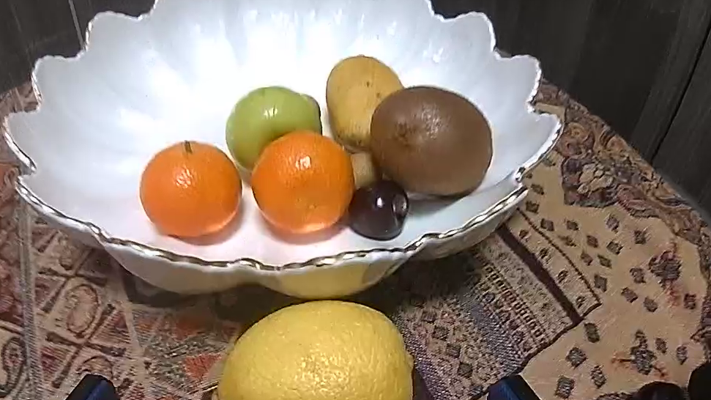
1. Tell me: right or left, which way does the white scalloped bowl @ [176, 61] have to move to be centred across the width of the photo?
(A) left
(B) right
B
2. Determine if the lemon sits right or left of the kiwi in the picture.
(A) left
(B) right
A
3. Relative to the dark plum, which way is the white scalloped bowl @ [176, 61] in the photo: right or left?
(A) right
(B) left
B
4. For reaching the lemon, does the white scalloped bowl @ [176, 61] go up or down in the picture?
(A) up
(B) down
B
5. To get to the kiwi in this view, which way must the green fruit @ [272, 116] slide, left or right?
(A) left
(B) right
B
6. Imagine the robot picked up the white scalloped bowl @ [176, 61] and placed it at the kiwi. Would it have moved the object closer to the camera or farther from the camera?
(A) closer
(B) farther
A
